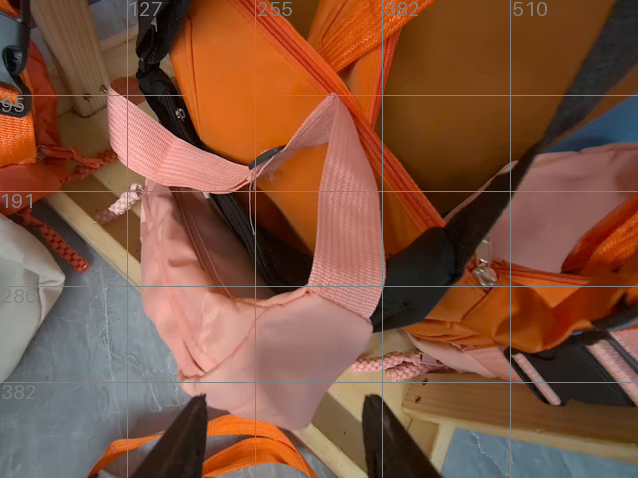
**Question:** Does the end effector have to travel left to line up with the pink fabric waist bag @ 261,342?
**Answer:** yes

